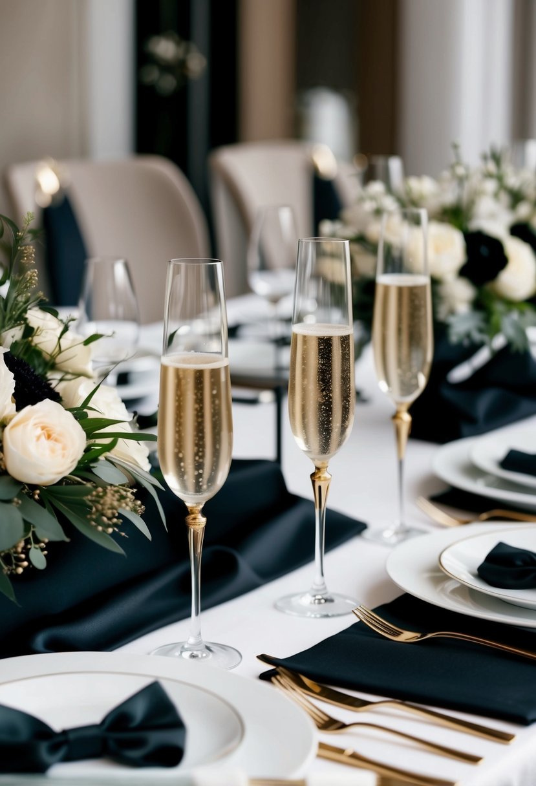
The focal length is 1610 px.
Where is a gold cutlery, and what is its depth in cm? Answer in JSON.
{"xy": [386, 702], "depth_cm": 98.0}
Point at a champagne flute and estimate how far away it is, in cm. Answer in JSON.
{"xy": [196, 419], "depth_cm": 102.1}
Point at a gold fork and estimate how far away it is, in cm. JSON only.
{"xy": [341, 726], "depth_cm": 94.9}
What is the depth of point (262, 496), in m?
1.305
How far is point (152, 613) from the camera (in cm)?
111.8
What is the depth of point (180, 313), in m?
1.040
